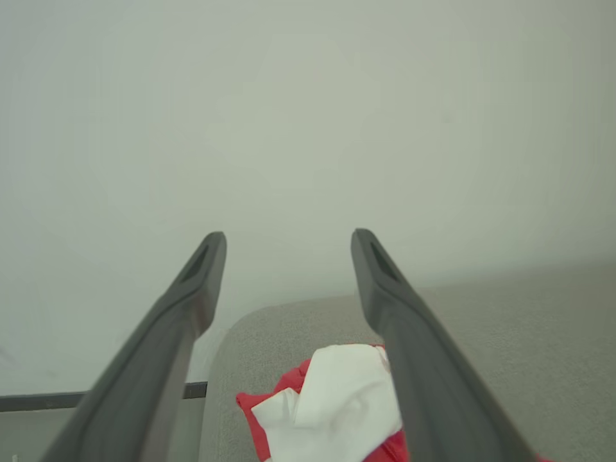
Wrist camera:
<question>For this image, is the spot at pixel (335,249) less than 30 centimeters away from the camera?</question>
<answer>nope</answer>
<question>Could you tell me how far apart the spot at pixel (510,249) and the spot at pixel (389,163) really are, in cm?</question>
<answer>It comes to 28.0 centimeters.</answer>
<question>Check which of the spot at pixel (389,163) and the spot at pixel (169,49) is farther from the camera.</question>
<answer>Looks like the spot at pixel (389,163).</answer>
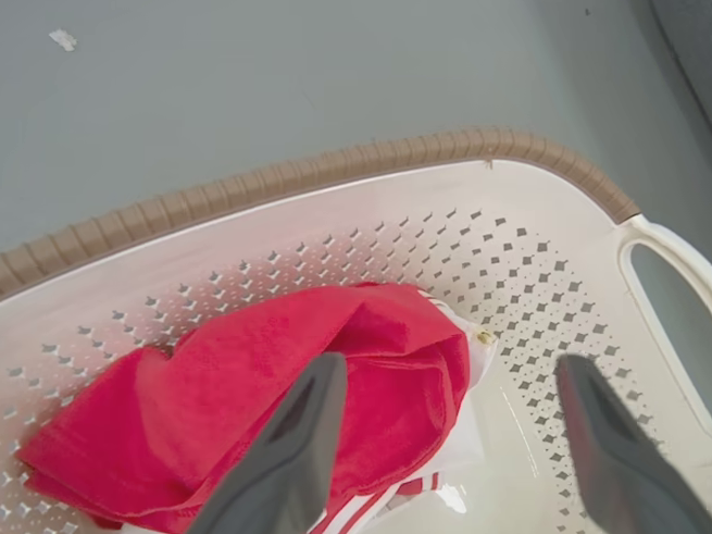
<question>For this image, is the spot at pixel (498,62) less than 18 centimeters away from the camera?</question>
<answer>nope</answer>
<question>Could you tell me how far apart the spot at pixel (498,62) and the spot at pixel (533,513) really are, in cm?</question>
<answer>It comes to 34.2 centimeters.</answer>
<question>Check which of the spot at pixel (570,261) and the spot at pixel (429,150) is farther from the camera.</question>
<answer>Looks like the spot at pixel (570,261).</answer>
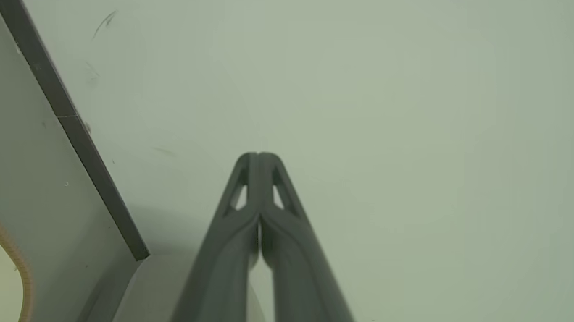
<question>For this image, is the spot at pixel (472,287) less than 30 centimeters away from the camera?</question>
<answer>nope</answer>
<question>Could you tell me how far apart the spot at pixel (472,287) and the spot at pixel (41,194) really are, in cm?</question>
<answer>It comes to 90.3 centimeters.</answer>
